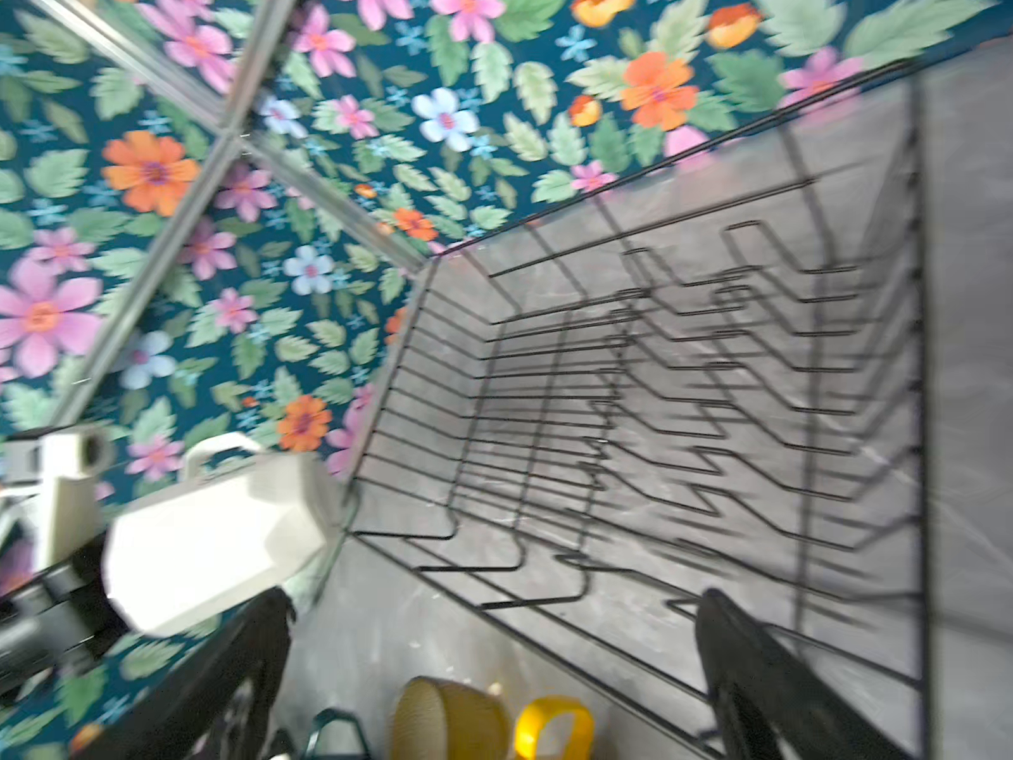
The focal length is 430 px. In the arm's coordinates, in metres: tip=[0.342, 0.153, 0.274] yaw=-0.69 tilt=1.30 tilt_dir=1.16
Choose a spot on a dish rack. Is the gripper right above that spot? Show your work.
Dish rack: at (650, 415)
Where the gripper would land: (810, 700)
Offset right in the image ≈ -0.037 m
Offset up in the image ≈ 0.192 m
Image right, in the arm's axes = (cos(yaw), sin(yaw)) = (cos(-0.69), sin(-0.69)) = (0.771, -0.637)
Image up, in the arm's axes = (-sin(yaw), cos(yaw)) = (0.637, 0.771)
Move = offset right · image right + offset up · image up = -0.037 · (0.771, -0.637) + 0.192 · (0.637, 0.771) = (0.094, 0.172) m
Target = tip + move = (0.342, 0.153) + (0.094, 0.172) = (0.436, 0.325) m
Distance to move = √(0.094² + 0.172²) = 0.196 m
Lined up (within 0.02 m)? 0.196 ≥ 0.02, so no
